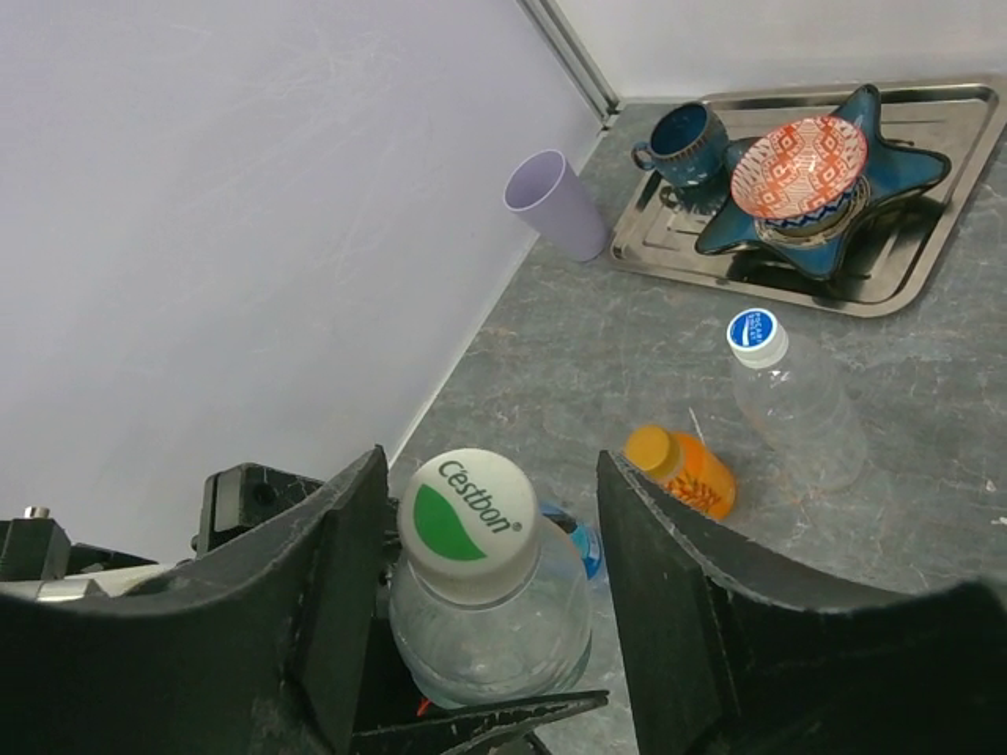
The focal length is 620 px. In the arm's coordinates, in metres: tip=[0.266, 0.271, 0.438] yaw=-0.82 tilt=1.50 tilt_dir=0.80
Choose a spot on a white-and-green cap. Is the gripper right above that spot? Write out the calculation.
White-and-green cap: pixel (469, 519)
Where the gripper would land: (492, 464)
Offset right in the image ≈ -0.005 m
Offset up in the image ≈ -0.013 m
Image right, in the arm's axes = (cos(yaw), sin(yaw)) = (cos(-0.82), sin(-0.82)) = (0.682, -0.731)
Image up, in the arm's axes = (-sin(yaw), cos(yaw)) = (0.731, 0.682)
Move = offset right × image right + offset up × image up = -0.005 × (0.682, -0.731) + (-0.013) × (0.731, 0.682) = (-0.013, -0.005) m
Target = tip + move = (0.266, 0.271) + (-0.013, -0.005) = (0.253, 0.266) m
Distance to move = √((-0.013)² + (-0.005)²) = 0.014 m
Lined up (within 0.02 m)? 0.014 < 0.02, so yes
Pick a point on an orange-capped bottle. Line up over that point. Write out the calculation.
Orange-capped bottle: pixel (677, 460)
Where the gripper would land: (492, 464)
Offset right in the image ≈ -0.061 m (measured parallel to the ground, though from here the point appears right of the landing spot)
Offset up in the image ≈ 0.154 m
Image right, in the arm's axes = (cos(yaw), sin(yaw)) = (cos(-0.82), sin(-0.82)) = (0.682, -0.731)
Image up, in the arm's axes = (-sin(yaw), cos(yaw)) = (0.731, 0.682)
Move = offset right × image right + offset up × image up = -0.061 × (0.682, -0.731) + 0.154 × (0.731, 0.682) = (0.071, 0.150) m
Target = tip + move = (0.266, 0.271) + (0.071, 0.150) = (0.337, 0.421) m
Distance to move = √(0.071² + 0.150²) = 0.166 m
Lined up already (within 0.02 m)? 0.166 ≥ 0.02, so no
